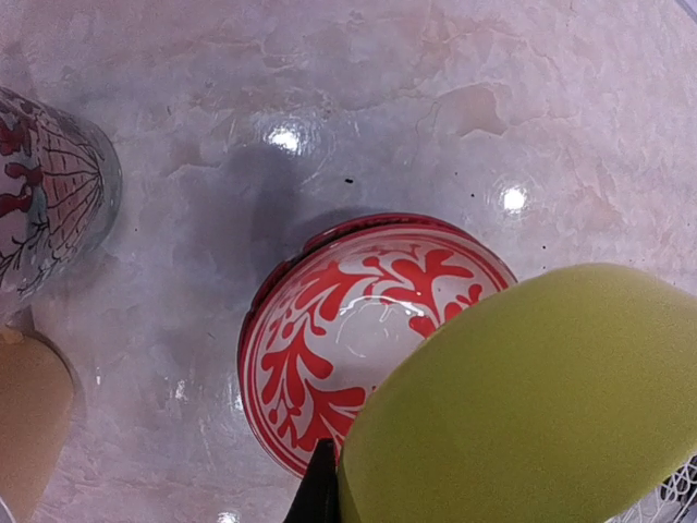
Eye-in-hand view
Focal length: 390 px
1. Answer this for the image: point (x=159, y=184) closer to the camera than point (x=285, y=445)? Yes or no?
no
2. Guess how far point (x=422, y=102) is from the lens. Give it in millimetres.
about 180 mm
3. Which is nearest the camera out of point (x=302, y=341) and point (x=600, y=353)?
point (x=600, y=353)
